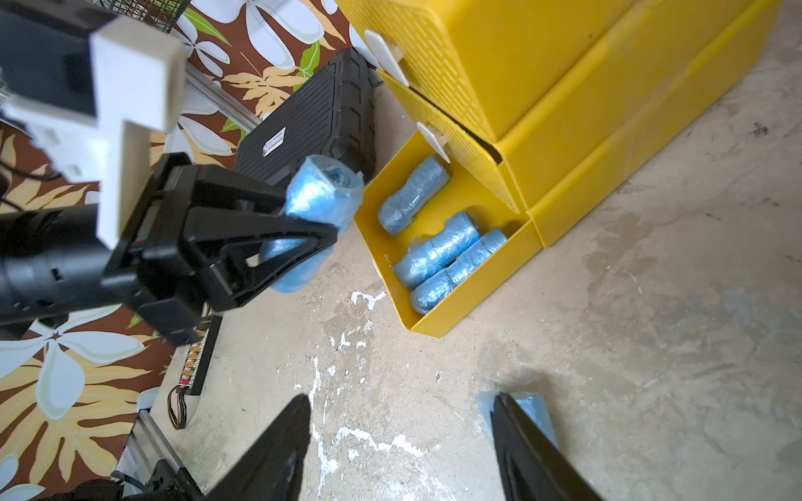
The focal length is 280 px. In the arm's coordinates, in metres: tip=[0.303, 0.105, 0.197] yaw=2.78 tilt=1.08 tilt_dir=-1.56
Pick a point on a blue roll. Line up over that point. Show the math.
Blue roll: pixel (399, 209)
Going straight down, the gripper lands at: (528, 415)
Gap right in the picture ≈ -0.102 m
Gap up in the picture ≈ 0.210 m
Picture right, in the arm's axes = (cos(yaw), sin(yaw)) = (cos(2.78), sin(2.78)) = (-0.935, 0.354)
Picture up, in the arm's axes = (-sin(yaw), cos(yaw)) = (-0.354, -0.935)
Move = gap right × picture right + gap up × picture up = -0.102 × (-0.935, 0.354) + 0.210 × (-0.354, -0.935) = (0.021, -0.232) m
Goal = tip + move = (0.303, 0.105) + (0.021, -0.232) = (0.324, -0.127) m
Distance to move = √(0.021² + (-0.232)²) = 0.233 m
Already lined up (within 0.02 m)? 0.233 ≥ 0.02, so no
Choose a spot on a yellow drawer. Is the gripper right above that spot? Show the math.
Yellow drawer: pixel (488, 54)
Going straight down, the gripper lands at: (528, 415)
Gap right in the picture ≈ 0.054 m (measured in the arm's xy plane; from this camera angle, the point appears left of the landing spot)
Gap up in the picture ≈ 0.119 m
Picture right, in the arm's axes = (cos(yaw), sin(yaw)) = (cos(2.78), sin(2.78)) = (-0.935, 0.354)
Picture up, in the arm's axes = (-sin(yaw), cos(yaw)) = (-0.354, -0.935)
Move = gap right × picture right + gap up × picture up = 0.054 × (-0.935, 0.354) + 0.119 × (-0.354, -0.935) = (-0.093, -0.092) m
Goal = tip + move = (0.303, 0.105) + (-0.093, -0.092) = (0.210, 0.013) m
Distance to move = √((-0.093)² + (-0.092)²) = 0.131 m
Lined up (within 0.02 m)? 0.131 ≥ 0.02, so no
